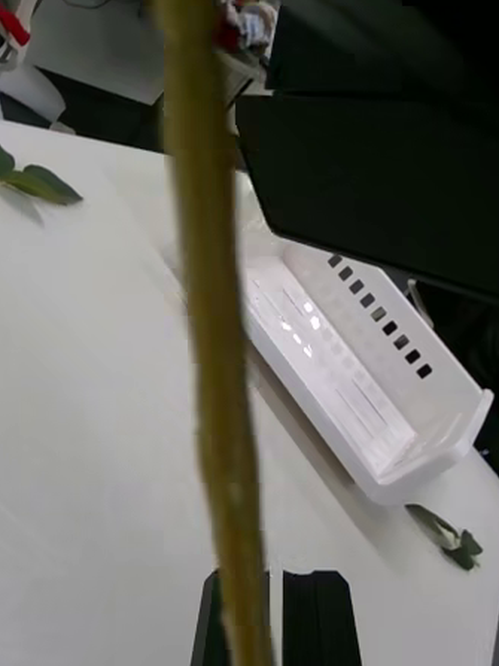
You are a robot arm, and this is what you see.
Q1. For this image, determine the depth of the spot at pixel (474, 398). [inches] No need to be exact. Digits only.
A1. 30

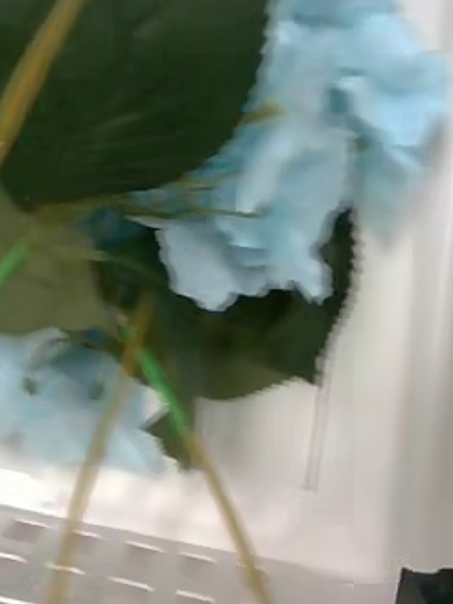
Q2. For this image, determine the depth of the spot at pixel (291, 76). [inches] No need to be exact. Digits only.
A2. 9

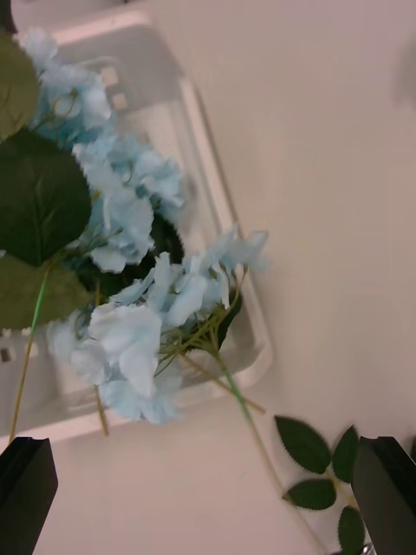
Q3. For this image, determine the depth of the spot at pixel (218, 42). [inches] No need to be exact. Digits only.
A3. 18

